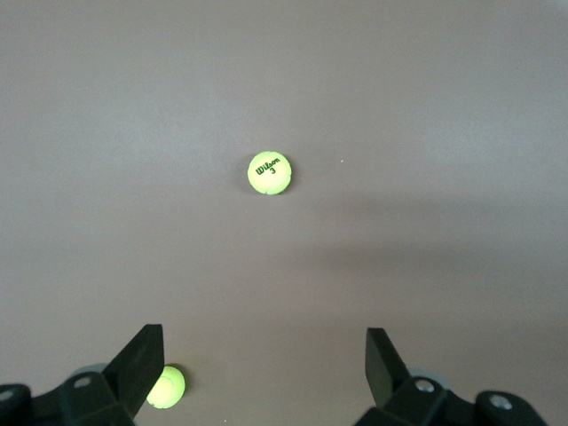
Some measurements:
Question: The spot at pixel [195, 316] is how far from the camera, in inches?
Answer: The depth is 24 in.

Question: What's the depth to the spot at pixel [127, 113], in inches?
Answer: Roughly 23 in from the viewpoint.

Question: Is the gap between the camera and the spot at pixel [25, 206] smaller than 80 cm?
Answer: Yep.

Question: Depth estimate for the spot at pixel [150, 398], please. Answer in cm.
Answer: The depth is 59 cm.

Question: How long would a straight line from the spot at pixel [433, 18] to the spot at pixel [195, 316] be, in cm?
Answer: About 65 cm, straight-line.

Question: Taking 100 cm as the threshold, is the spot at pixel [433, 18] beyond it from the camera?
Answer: Nope.

